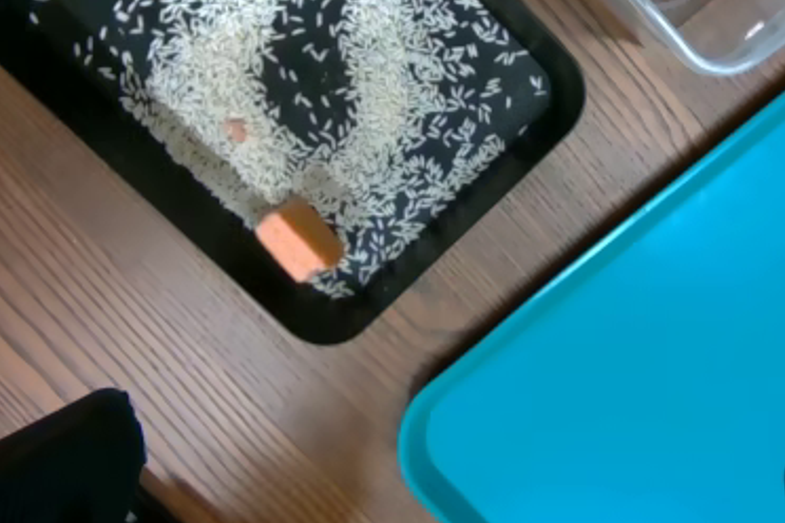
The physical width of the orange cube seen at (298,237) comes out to 0.038 meters.
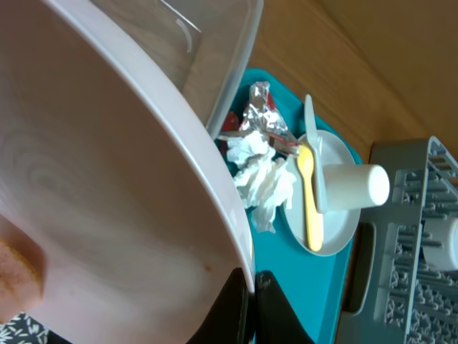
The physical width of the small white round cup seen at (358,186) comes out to 0.062 meters.
